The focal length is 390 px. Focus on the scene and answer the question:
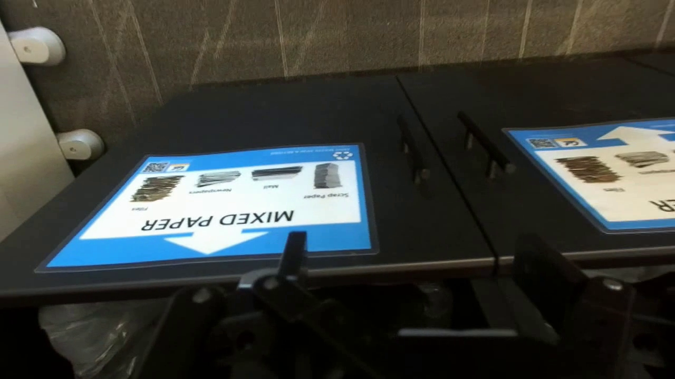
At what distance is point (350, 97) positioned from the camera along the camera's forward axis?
678 mm

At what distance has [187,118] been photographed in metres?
0.64

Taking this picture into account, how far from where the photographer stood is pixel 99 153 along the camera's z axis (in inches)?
37.04

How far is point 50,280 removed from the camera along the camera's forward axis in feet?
1.04

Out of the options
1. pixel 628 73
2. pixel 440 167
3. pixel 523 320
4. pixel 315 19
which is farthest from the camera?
pixel 315 19

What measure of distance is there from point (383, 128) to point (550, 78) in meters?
0.38

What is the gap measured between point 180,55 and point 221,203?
0.60 metres

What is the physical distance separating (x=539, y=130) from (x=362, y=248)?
0.33m

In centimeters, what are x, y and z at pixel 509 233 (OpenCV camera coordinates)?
(14.3, 3.6, 32.5)

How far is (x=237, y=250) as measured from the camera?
1.081 feet

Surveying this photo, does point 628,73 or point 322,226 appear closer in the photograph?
point 322,226

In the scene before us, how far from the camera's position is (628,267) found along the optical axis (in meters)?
0.30

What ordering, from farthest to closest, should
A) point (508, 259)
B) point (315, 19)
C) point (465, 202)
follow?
point (315, 19) → point (465, 202) → point (508, 259)

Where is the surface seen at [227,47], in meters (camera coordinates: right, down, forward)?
(-0.243, -0.315, 0.843)

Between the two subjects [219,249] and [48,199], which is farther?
[48,199]

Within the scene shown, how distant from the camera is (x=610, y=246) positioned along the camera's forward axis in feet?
1.00

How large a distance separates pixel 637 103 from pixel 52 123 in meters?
1.17

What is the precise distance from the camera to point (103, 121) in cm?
91.8

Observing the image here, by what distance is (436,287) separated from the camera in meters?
0.33

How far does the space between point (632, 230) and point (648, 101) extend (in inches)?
14.32

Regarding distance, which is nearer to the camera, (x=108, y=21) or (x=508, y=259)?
(x=508, y=259)

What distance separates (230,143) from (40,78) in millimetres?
656

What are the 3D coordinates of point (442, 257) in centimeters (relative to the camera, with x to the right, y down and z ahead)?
(8.2, 5.3, 30.8)
